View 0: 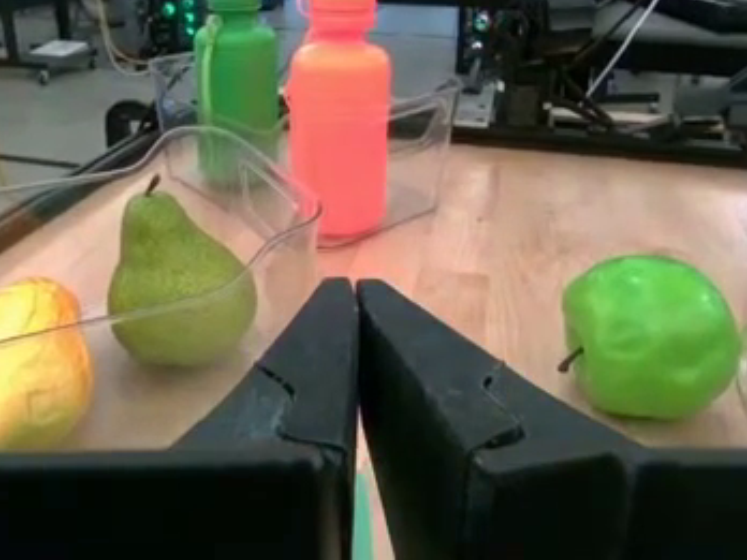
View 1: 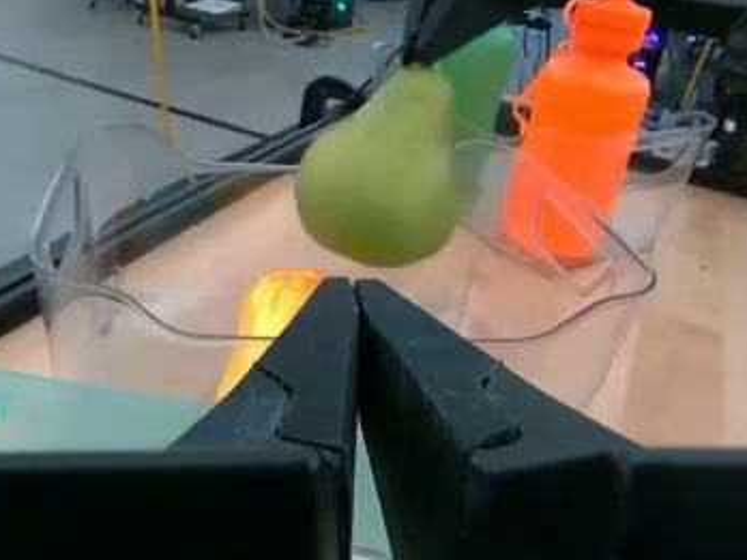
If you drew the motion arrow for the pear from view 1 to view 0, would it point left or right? Left
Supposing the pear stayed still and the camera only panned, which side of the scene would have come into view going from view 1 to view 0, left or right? Right
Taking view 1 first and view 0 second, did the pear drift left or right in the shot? Left
